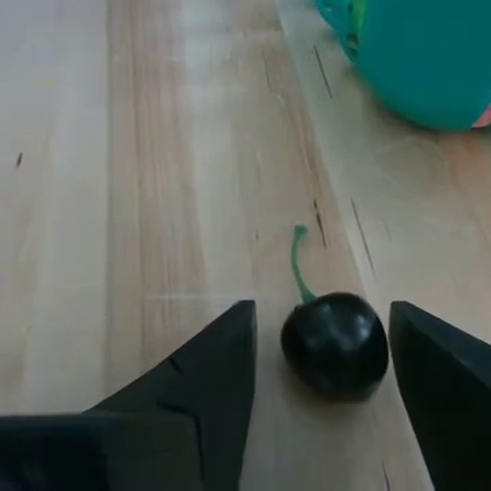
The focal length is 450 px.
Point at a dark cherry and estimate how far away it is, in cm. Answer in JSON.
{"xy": [334, 345], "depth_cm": 9.8}
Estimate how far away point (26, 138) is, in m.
0.14
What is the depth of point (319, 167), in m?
0.15
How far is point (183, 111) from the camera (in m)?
0.16
